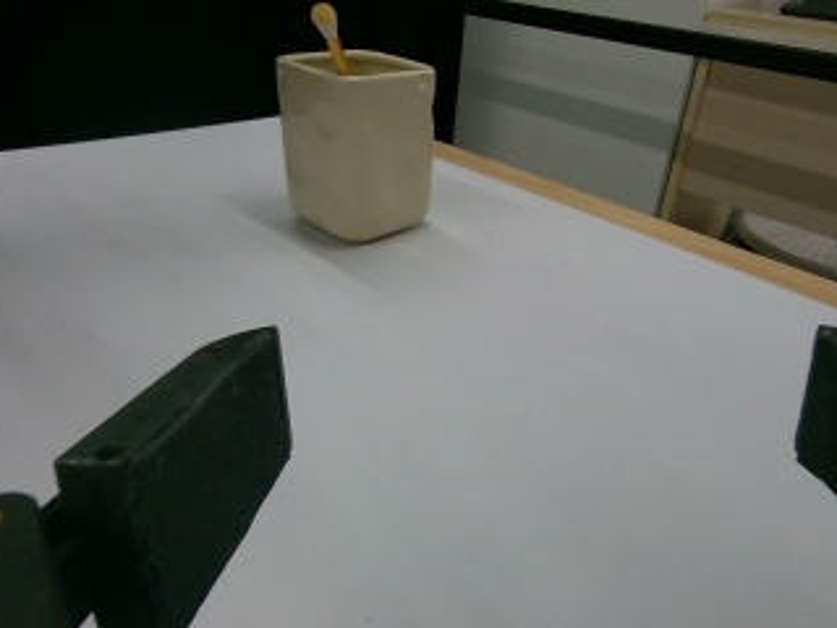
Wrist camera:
the cup seen at (357, 116) how wide
Answer: 9.7 cm
